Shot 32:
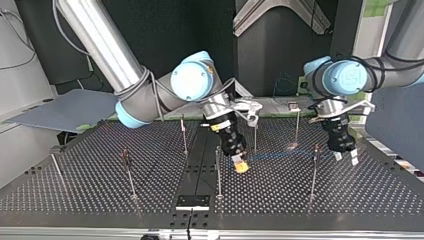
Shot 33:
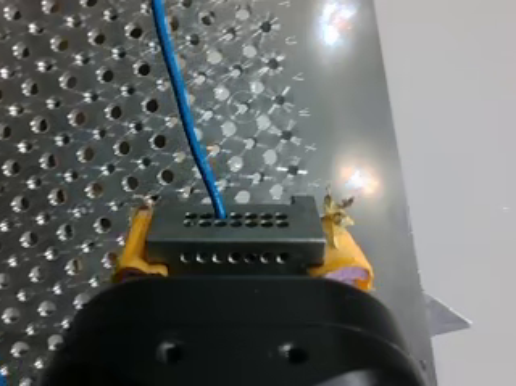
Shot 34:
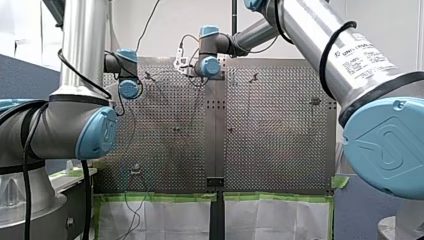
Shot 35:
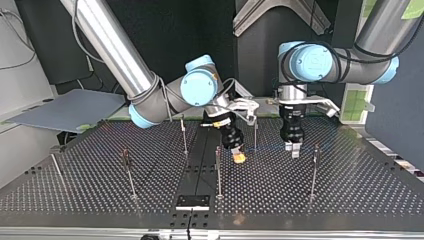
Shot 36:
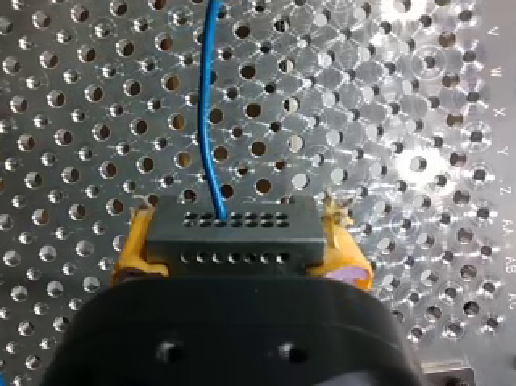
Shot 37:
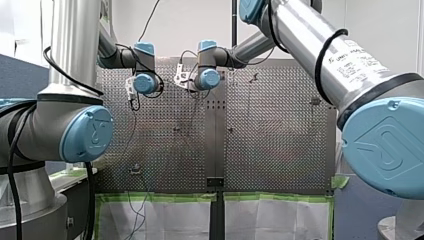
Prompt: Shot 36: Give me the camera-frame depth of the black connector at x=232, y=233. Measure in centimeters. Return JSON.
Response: {"estimate_cm": 11.3}

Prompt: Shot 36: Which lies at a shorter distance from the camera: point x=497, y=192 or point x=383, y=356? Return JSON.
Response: {"estimate": "point x=383, y=356"}

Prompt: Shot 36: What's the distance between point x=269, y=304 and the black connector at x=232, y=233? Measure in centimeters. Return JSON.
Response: {"estimate_cm": 3.4}

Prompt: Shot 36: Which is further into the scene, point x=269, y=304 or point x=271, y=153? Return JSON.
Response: {"estimate": "point x=271, y=153"}

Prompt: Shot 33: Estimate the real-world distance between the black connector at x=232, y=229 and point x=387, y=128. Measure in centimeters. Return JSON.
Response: {"estimate_cm": 19.2}

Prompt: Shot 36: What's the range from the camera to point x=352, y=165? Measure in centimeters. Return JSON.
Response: {"estimate_cm": 25.7}

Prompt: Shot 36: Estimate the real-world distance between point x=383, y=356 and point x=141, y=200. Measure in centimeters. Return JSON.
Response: {"estimate_cm": 20.1}

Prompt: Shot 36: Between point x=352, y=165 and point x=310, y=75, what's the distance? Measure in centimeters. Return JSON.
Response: {"estimate_cm": 5.2}

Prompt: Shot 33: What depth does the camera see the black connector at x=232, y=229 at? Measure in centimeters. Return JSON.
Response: {"estimate_cm": 11.4}

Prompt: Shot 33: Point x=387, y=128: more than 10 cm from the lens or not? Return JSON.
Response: {"estimate": true}

